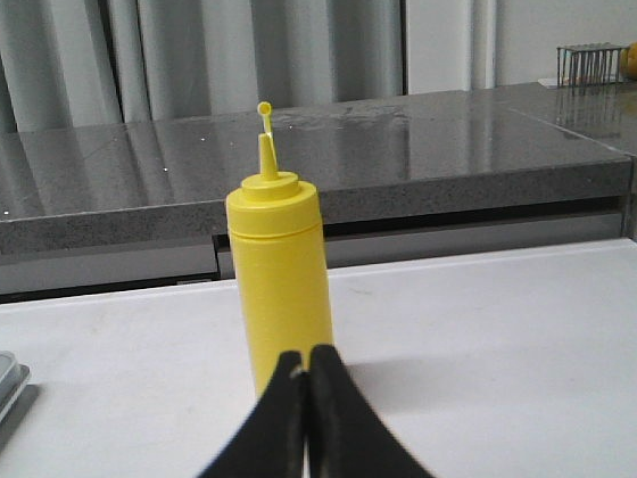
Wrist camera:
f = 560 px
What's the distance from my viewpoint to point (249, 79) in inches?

45.9 inches.

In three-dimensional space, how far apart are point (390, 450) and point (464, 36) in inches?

43.0 inches.

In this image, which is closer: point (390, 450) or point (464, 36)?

Point (390, 450).

